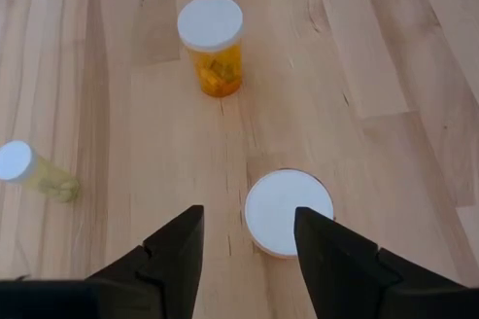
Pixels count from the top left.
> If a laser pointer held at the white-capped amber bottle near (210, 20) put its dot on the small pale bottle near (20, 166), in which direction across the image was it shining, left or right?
left
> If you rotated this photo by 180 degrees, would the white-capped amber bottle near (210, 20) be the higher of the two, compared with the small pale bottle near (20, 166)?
no
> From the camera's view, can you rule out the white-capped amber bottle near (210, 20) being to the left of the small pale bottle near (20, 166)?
yes
